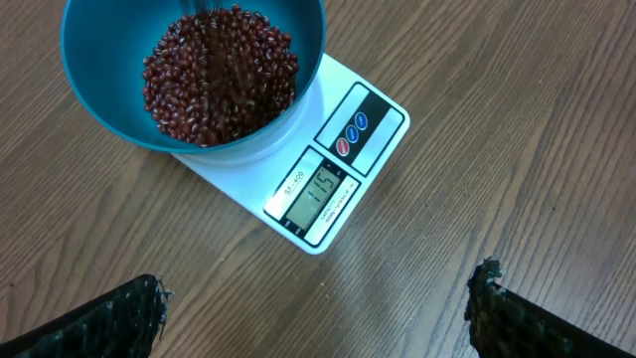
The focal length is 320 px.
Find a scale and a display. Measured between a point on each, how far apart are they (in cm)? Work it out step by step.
Scale: pixel (296, 174), depth ~ 26.9 cm
Display: pixel (323, 183), depth ~ 27.2 cm
Offset across the image ~ 2.4 cm
Depth offset = 27.2 - 26.9 = 0.3 cm
Straight-line distance = sqrt(offset across the image**2 + depth offset**2) = sqrt(2.4**2 + 0.3**2) = 2.4 cm
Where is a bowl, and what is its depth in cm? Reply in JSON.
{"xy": [113, 29], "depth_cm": 23.2}
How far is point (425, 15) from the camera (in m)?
0.325
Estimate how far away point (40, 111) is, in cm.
29.7
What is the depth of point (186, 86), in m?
0.245
